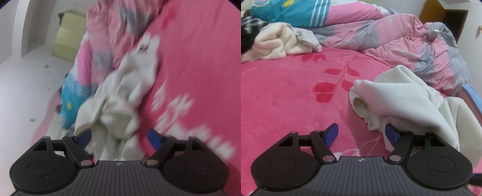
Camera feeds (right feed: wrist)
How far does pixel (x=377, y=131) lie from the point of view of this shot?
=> Roughly 183 millimetres from the viewpoint.
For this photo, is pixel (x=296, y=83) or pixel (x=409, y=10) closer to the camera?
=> I'd say pixel (x=296, y=83).
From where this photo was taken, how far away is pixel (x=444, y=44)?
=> Maybe 509 millimetres.
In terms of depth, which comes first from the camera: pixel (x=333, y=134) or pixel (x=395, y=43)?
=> Closer: pixel (x=333, y=134)
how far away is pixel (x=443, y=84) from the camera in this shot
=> Close to 501 millimetres.
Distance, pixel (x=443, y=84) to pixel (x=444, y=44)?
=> 274 millimetres or so.
